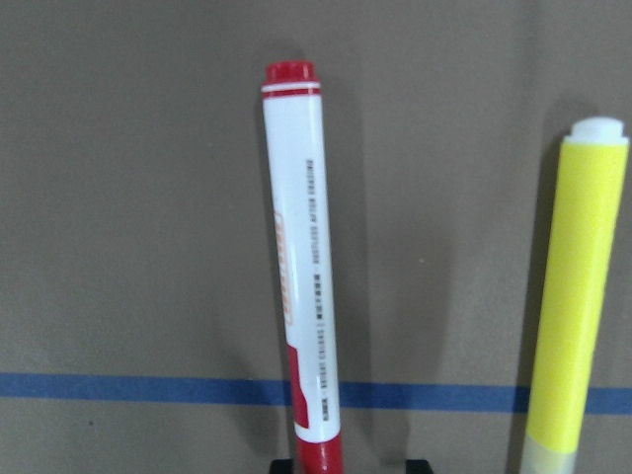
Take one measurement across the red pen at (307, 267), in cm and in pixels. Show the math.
Real span ≈ 1.5 cm
Endpoints: (279, 270), (331, 265)
Span in pixels = √((331 − 279)² + (270 − 265)²) = 52 px
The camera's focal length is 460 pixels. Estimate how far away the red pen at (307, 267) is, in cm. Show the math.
Depth = focal length × real span ÷ span in pixels = 460 × 1.5 ÷ 52 = 13.3 cm
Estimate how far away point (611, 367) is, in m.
0.146
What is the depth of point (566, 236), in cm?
12.4
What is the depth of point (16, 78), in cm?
13.4
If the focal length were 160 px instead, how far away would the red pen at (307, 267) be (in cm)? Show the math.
Depth = focal length × real span ÷ span in pixels = 160 × 1.5 ÷ 52 = 4.6 cm
